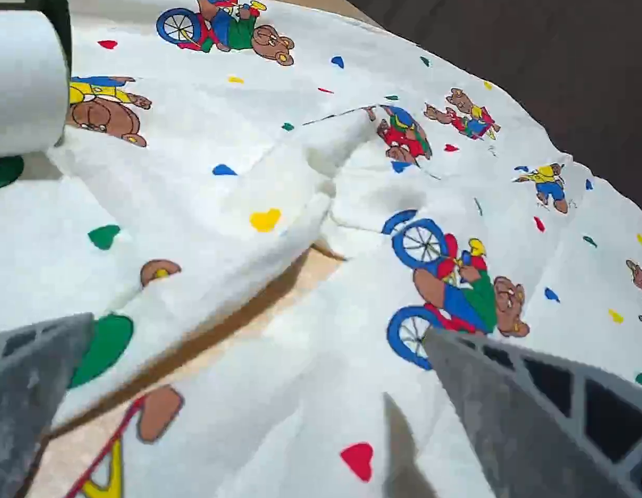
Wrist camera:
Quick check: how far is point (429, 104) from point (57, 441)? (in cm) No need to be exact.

30 centimetres

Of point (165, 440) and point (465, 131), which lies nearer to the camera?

point (165, 440)

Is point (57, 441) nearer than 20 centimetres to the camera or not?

yes

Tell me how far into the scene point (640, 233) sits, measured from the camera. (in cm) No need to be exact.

33 centimetres

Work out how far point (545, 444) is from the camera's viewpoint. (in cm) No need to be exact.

8 centimetres

